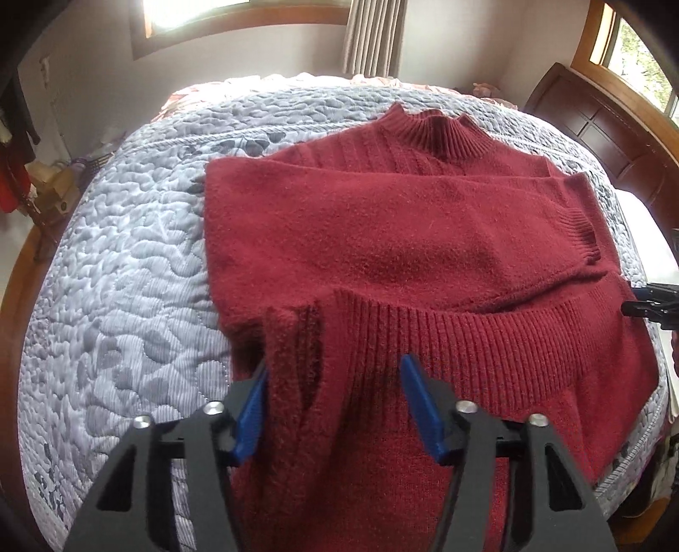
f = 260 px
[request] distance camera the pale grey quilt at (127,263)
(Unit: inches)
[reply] 5.9
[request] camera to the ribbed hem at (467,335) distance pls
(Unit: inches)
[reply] 5.4
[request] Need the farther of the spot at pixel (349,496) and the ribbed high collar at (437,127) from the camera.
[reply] ribbed high collar at (437,127)
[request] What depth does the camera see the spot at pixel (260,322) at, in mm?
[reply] 123
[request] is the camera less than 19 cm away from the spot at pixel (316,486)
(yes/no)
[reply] Yes
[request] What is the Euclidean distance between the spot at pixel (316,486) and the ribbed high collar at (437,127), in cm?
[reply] 34.0
